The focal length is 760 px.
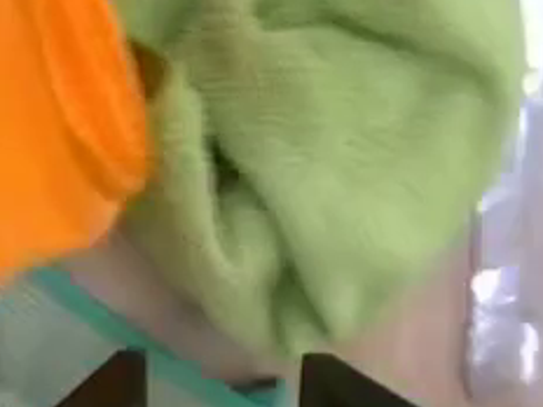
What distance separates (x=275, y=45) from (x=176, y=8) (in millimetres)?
28

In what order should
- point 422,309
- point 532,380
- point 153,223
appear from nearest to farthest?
point 153,223, point 422,309, point 532,380

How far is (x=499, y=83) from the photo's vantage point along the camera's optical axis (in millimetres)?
218

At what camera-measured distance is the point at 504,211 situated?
330mm

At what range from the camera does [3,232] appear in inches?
6.39

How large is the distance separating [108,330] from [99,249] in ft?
0.073

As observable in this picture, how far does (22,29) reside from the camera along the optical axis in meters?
0.157

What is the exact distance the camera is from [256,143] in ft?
0.601

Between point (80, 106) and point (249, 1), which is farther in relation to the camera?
point (249, 1)

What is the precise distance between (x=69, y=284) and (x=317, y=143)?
2.78 inches

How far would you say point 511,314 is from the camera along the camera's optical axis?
35.1 cm

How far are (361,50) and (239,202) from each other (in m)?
0.049

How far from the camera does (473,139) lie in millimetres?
219

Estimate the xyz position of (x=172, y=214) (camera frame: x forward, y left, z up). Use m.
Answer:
(0.179, 0.024, -0.003)

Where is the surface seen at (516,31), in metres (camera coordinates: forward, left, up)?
(0.225, -0.066, 0.047)

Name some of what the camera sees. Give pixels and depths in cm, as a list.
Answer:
- lime green towel (340, 97): 19.2 cm

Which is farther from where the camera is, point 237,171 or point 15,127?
point 237,171

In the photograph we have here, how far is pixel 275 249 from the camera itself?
0.630 ft
